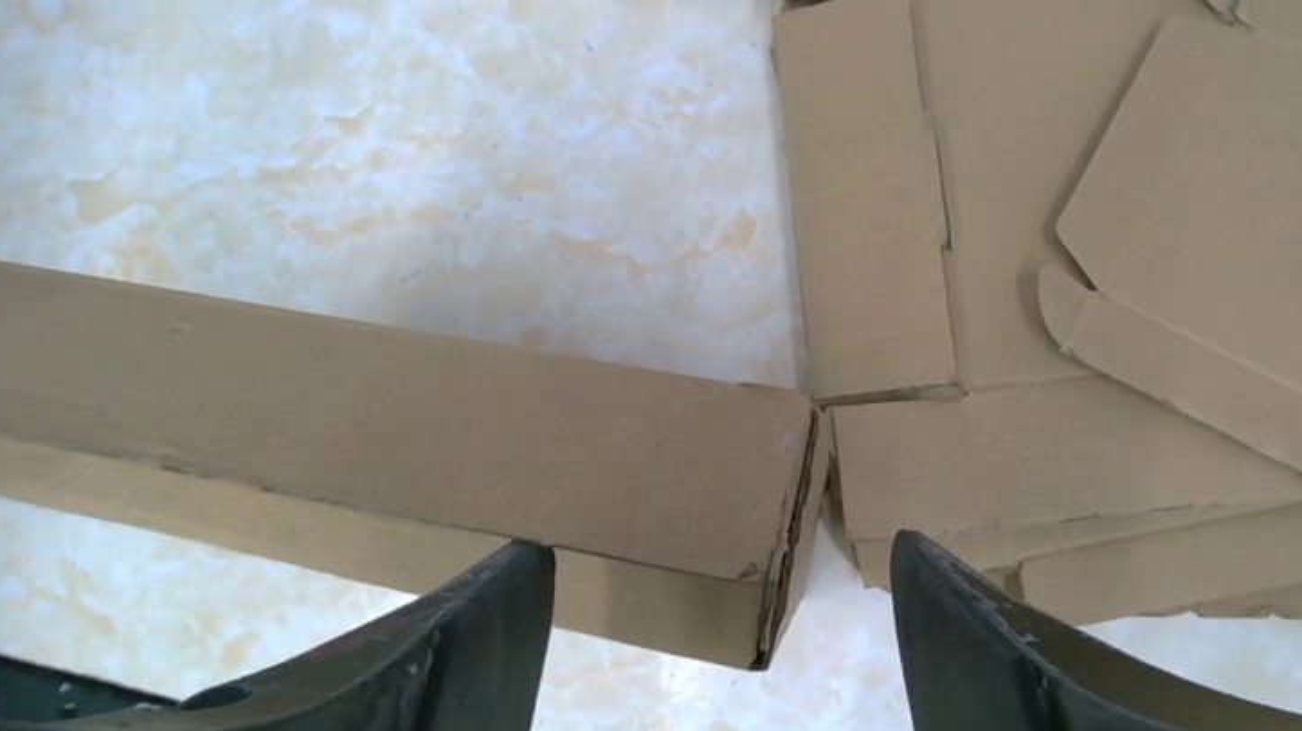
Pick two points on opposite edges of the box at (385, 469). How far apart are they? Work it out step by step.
True size ≈ 6.2 cm
Endpoints: (367, 579), (408, 332)
Apparent size = √((408 - 367)² + (579 - 332)²) = 250 px
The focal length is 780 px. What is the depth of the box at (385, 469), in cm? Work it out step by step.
Depth = focal length × true size / apparent size = 780 × 6.2 / 250 = 19.3 cm
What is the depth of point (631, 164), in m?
0.38
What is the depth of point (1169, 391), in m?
0.30
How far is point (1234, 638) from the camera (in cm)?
32.7
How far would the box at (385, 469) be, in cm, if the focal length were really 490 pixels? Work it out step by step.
Depth = focal length × true size / apparent size = 490 × 6.2 / 250 = 12.2 cm
